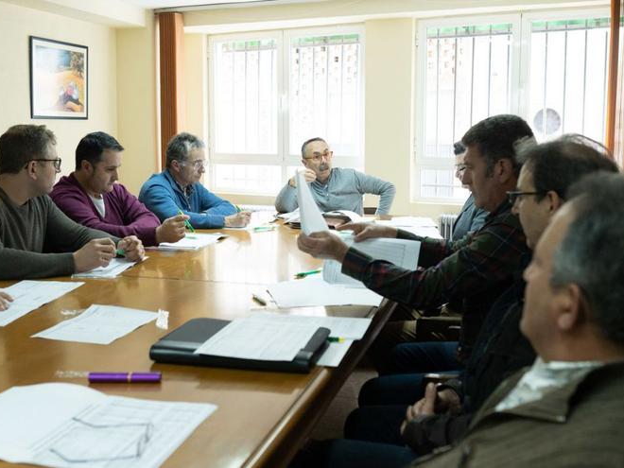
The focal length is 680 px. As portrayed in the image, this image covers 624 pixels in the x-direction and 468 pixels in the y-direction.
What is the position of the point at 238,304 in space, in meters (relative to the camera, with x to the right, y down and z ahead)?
(-0.23, 0.22, 2.13)

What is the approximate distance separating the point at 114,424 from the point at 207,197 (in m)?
3.38

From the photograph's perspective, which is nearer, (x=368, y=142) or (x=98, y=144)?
(x=98, y=144)

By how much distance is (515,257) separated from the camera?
1.77 m

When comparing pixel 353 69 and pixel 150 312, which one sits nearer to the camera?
pixel 150 312

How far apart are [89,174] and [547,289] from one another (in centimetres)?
282

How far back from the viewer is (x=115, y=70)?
7.01 metres

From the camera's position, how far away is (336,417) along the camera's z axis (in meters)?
3.09

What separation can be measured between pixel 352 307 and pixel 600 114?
4605 millimetres

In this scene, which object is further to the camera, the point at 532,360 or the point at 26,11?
the point at 26,11

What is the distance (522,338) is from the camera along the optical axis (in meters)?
1.42

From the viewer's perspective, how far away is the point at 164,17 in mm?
6686

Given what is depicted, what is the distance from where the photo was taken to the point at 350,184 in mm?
4796

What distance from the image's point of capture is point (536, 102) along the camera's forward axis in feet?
19.7

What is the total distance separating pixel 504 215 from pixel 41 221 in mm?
1902

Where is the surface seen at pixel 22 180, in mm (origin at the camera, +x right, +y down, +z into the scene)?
(-1112, -207, 2604)

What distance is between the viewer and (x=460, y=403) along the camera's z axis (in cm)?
163

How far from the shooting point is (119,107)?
7.10m

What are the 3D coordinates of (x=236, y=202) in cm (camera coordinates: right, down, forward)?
(-78, -32, 708)

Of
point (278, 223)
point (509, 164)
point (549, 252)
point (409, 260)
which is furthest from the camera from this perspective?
point (278, 223)

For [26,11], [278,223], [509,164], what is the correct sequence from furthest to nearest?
[26,11]
[278,223]
[509,164]

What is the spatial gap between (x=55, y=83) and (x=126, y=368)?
17.2 ft

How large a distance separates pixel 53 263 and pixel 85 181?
95cm
